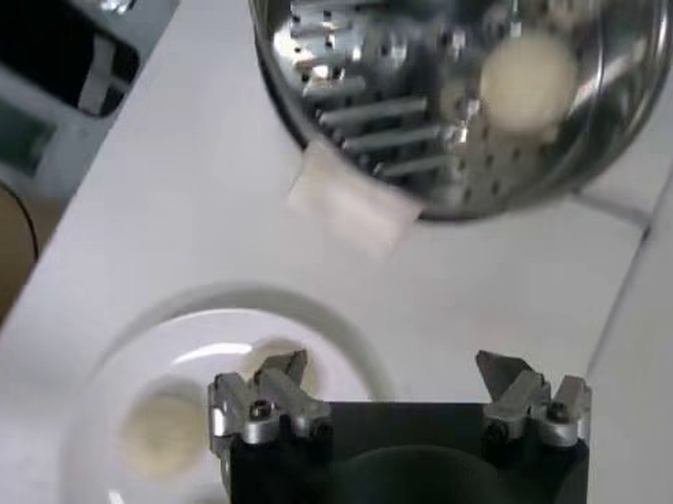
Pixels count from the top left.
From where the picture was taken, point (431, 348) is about 46.6 cm away.
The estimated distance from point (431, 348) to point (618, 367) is 22.1 cm.
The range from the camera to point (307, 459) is 13.6 cm.
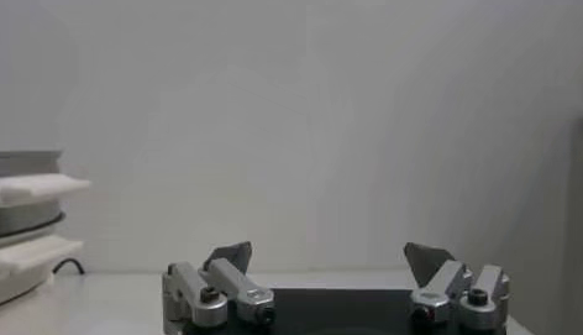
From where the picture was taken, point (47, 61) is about 72.9 cm away.
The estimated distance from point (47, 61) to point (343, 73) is 52.8 cm.
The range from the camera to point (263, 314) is 14.4 cm.
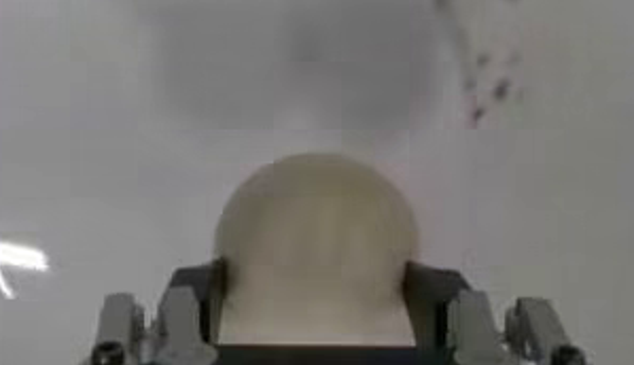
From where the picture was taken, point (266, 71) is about 34.9 cm away.
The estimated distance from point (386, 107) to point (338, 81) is 2.9 cm.
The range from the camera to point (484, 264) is 39.1 cm.
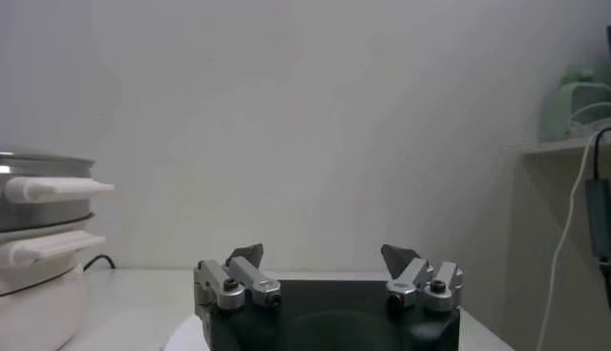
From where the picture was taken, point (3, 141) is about 67.5 cm away.
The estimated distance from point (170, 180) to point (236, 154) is 15.5 cm.
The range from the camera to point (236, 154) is 69.1 cm.
